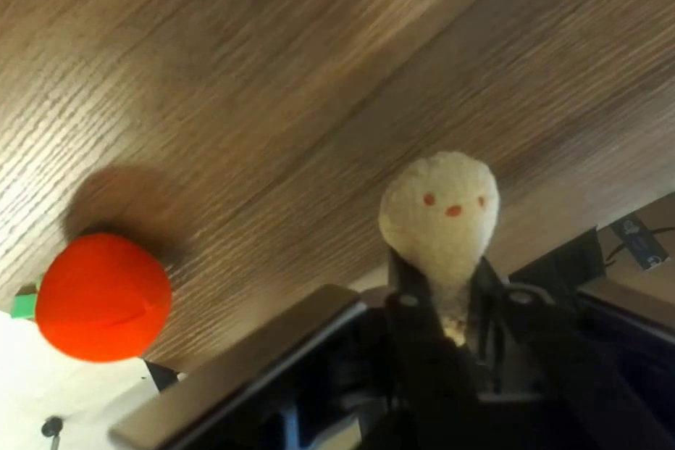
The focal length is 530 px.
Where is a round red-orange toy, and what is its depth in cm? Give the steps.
Pixel: (104, 291)
Opposite edges: (69, 355), (138, 246)
Apparent span = √((138 − 69)² + (355 − 246)²) = 129 px
Actual span ≈ 4.8 cm
Depth = focal length × actual span / apparent span = 530 × 4.8 / 129 = 19.7 cm
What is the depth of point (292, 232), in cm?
25.1
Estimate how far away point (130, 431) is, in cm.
8.8
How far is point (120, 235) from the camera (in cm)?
23.3
